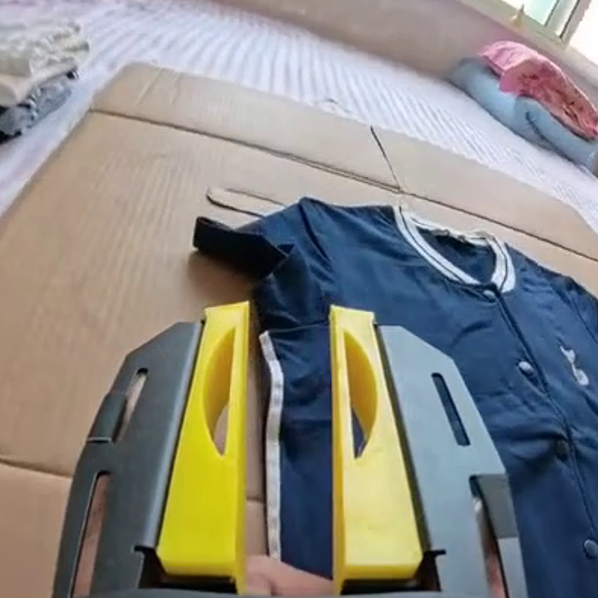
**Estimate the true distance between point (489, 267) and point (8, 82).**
approx 85.7cm

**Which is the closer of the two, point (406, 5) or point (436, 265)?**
point (436, 265)

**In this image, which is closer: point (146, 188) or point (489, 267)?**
Point (146, 188) is nearer.

